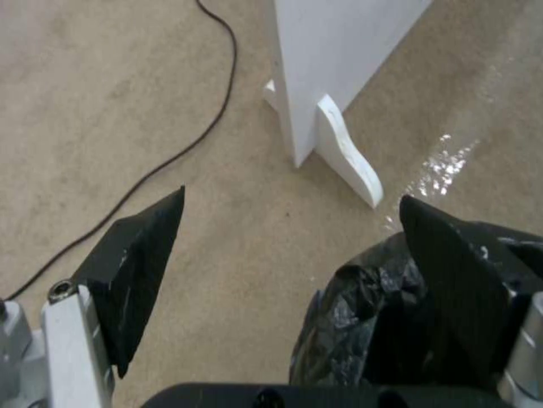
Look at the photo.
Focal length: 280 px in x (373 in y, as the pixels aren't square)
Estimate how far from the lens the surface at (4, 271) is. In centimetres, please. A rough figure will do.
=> 58 centimetres.
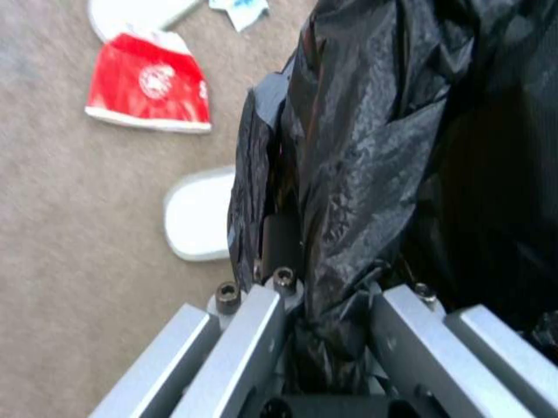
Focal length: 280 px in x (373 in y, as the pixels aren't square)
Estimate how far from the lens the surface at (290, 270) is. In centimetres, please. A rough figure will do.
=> 11 centimetres.
